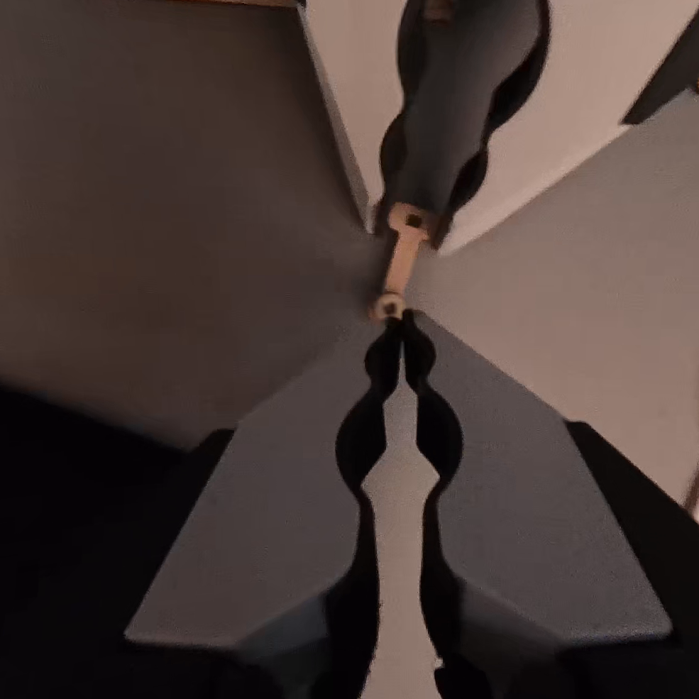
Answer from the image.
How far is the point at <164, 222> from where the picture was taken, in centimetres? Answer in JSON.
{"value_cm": 16.7}

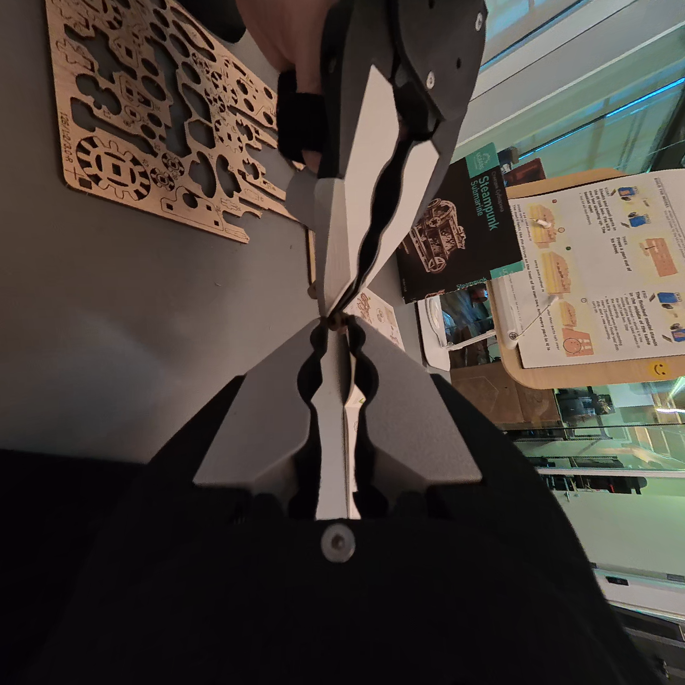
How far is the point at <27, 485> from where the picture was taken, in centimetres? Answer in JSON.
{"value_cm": 9.1}

